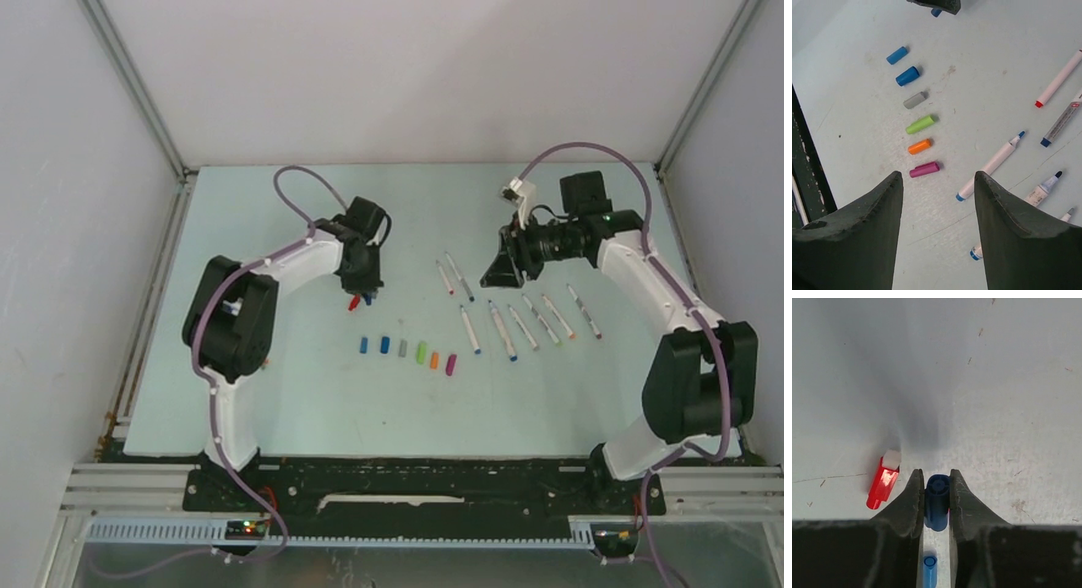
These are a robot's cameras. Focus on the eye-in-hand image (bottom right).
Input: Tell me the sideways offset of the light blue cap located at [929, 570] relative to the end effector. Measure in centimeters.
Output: 0.8 left
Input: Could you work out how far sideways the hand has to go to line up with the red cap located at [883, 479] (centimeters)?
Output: 3.2 left
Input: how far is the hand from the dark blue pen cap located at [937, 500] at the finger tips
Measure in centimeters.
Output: 2.8
